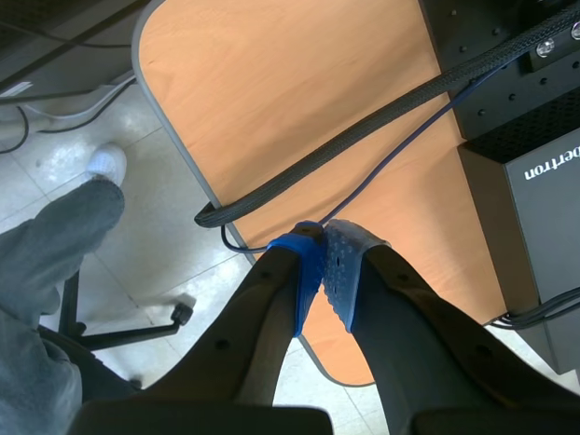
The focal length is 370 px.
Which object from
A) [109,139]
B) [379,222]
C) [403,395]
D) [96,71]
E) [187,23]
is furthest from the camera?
[109,139]

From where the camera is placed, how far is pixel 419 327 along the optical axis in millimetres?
76

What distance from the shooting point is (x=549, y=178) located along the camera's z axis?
0.950ft

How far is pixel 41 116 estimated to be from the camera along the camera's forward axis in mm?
959

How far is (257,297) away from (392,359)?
0.120 ft

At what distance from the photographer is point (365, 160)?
35.0cm

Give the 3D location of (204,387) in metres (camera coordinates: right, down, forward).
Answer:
(-0.014, 0.028, 0.060)

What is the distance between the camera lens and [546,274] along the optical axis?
0.324 meters

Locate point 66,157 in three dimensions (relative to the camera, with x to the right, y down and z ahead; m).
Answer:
(-0.618, -0.165, 1.009)

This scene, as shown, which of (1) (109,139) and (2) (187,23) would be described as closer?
(2) (187,23)

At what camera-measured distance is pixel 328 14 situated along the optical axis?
305mm

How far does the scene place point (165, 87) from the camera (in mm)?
316

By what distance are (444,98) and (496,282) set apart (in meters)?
0.220

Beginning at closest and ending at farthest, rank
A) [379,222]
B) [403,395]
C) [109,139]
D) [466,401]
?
[466,401]
[403,395]
[379,222]
[109,139]

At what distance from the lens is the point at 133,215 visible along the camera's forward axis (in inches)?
43.02

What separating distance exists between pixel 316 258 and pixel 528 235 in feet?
0.885

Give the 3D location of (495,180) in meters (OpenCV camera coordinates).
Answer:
(0.174, -0.032, 0.308)

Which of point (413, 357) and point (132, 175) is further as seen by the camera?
point (132, 175)

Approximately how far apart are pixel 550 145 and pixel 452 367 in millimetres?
287

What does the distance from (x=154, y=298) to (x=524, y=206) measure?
1.145 metres

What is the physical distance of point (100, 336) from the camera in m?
1.147

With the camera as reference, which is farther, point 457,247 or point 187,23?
point 457,247

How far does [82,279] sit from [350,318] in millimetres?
1264
